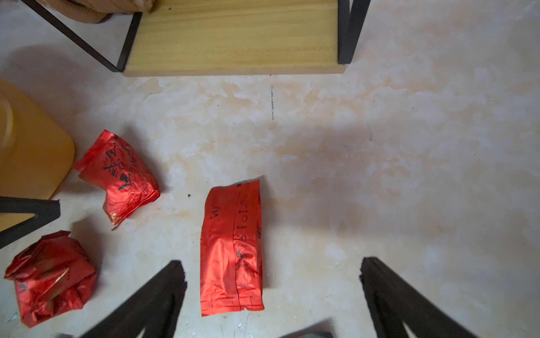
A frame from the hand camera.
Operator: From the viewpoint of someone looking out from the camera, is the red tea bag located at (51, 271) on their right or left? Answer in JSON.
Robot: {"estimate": "left"}
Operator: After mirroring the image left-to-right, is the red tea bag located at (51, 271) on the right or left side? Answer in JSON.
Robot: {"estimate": "right"}
